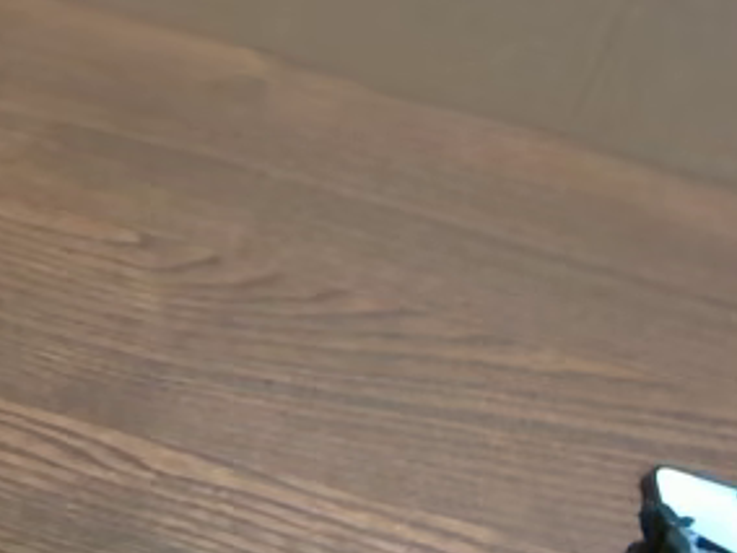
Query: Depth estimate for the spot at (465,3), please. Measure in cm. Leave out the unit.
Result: 58.9
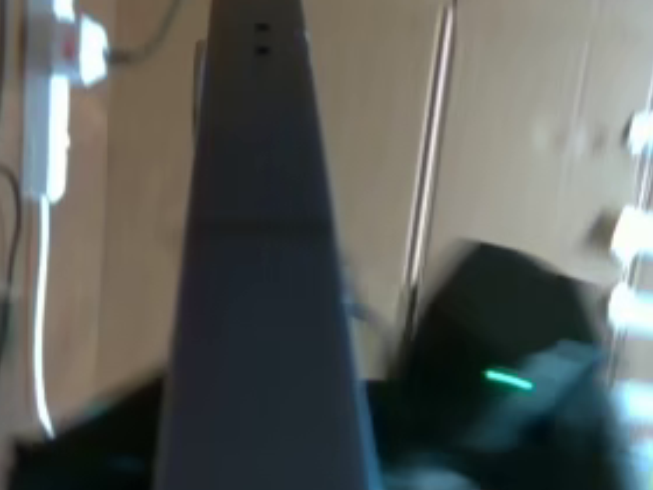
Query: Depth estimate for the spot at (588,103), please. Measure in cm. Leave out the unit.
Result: 107.0
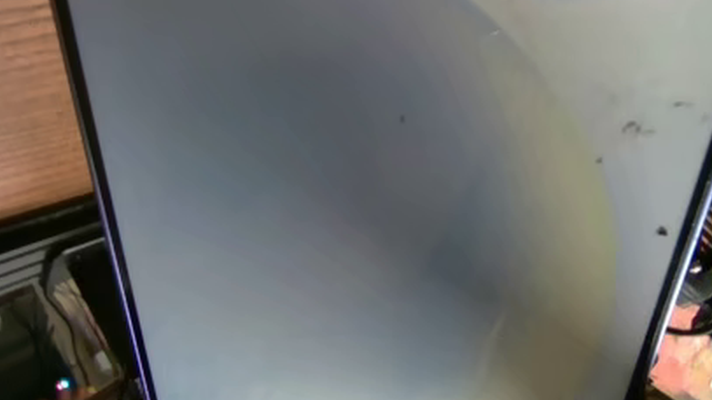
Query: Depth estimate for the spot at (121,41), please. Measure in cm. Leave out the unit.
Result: 6.7
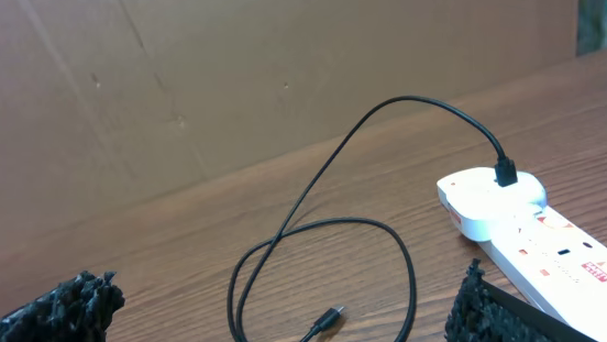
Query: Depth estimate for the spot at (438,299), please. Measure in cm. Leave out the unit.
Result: 29.5
